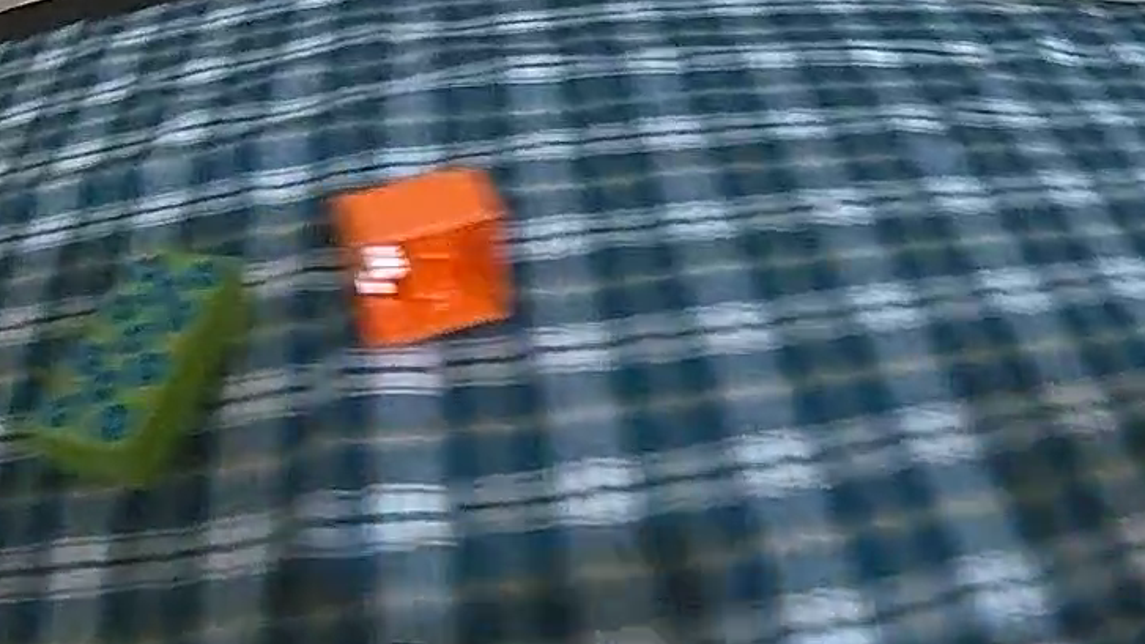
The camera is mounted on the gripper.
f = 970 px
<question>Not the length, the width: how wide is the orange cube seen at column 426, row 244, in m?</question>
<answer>0.03 m.</answer>
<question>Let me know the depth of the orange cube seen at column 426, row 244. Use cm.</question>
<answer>20 cm.</answer>
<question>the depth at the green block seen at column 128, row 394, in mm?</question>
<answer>183 mm.</answer>
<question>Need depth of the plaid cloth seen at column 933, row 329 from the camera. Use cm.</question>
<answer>23 cm.</answer>
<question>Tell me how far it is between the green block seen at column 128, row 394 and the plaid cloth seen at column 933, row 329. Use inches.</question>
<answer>7 in.</answer>
